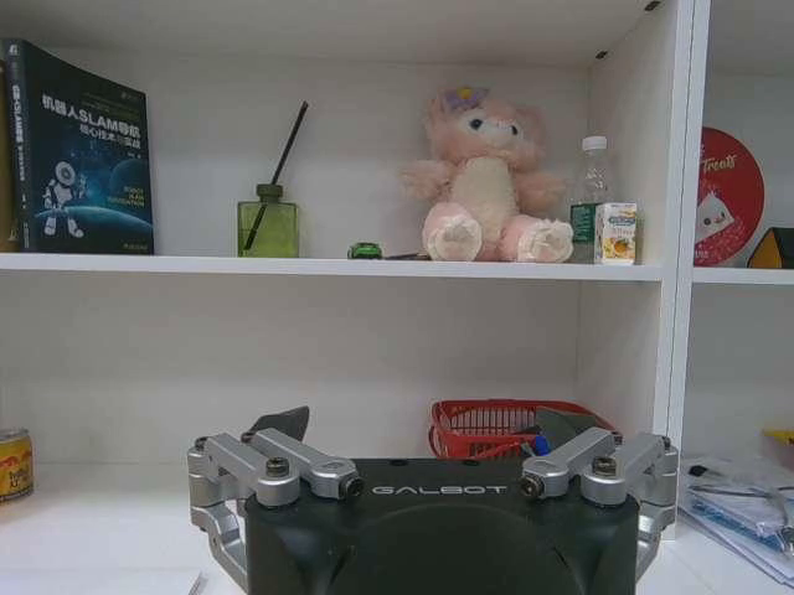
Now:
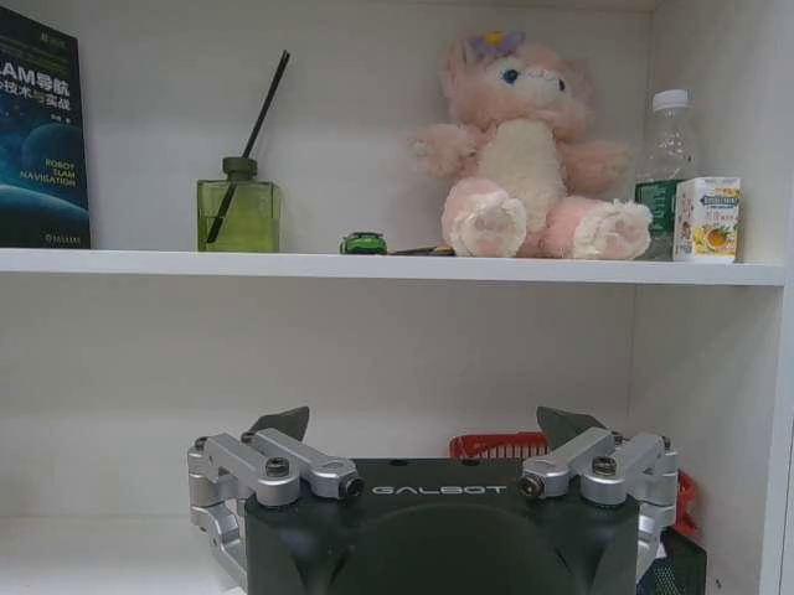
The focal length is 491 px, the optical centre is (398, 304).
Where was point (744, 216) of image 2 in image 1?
[641, 231]
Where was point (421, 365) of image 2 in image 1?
[410, 345]
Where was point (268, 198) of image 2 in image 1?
[291, 216]
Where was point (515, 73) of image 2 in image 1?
[479, 122]
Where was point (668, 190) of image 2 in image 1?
[591, 210]
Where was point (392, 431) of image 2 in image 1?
[388, 399]
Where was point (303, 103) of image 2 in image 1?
[318, 141]
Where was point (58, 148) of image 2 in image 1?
[133, 177]
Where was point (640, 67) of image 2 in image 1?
[582, 112]
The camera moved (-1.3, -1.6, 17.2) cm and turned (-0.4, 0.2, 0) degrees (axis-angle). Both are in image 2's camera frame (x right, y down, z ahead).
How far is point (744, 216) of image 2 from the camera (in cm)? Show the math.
Same point in image 1: (641, 231)
Lens distortion: small
With the camera's turn undone = (641, 231) rotated by (0.4, -0.2, 0) degrees = (639, 228)
Disparity in x = 639 - 744 = -105 px
Pixels from centre = 639 - 398 = 241 px
Depth = (focal length * move right - pixels from centre * move ahead) / disparity = (491 * (-1.3) - 241 * 17.2) / (-105) = (-638.3 - 4145.2) / (-105) = -4783.5 / (-105) = 45.6 cm
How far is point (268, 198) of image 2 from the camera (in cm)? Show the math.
Same point in image 1: (291, 216)
Lens distortion: small
With the camera's turn undone = (291, 216) rotated by (0.4, -0.2, 0) degrees = (289, 212)
Disparity in x = 289 - 268 = 21 px
Pixels from centre = 289 - 398 = -109 px
Depth = (focal length * move right - pixels from centre * move ahead) / disparity = (491 * (-1.3) - (-109) * 17.2) / 21 = (-638.3 - (-1874.8)) / 21 = 1236.5 / 21 = 58.9 cm
